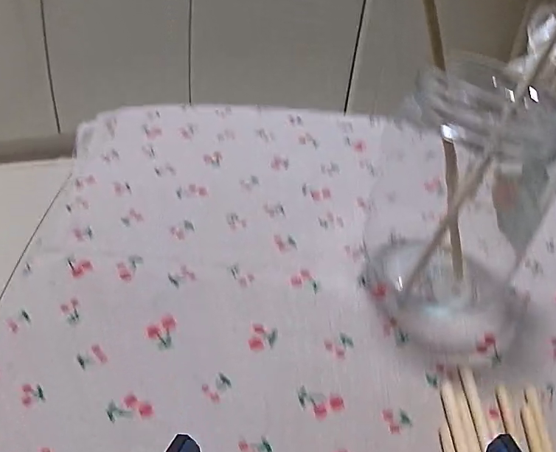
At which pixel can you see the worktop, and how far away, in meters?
(212, 301), 0.215 meters

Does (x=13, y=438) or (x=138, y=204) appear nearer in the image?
(x=13, y=438)

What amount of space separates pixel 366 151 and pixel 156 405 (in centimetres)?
24.3

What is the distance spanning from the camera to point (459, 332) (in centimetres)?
20.9

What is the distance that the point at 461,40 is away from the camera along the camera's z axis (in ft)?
2.927

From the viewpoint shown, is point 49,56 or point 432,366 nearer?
point 432,366

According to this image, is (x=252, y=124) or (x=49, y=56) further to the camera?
(x=49, y=56)

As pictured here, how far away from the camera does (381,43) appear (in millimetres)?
939

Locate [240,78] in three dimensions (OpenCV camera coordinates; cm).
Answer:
(-9.4, -34.4, 101.9)

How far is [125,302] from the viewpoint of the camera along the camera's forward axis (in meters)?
0.211

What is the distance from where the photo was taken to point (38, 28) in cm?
91.1

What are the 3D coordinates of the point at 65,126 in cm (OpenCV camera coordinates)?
(-56.0, -28.3, 109.3)

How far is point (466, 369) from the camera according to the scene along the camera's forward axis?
190 mm

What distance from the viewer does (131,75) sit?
1.011 metres

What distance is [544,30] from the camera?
2.379 feet

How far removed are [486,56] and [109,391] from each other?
1012 mm

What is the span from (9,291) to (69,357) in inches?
2.47

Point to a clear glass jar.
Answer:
(462, 227)

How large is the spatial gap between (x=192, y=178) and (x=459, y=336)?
0.190 m
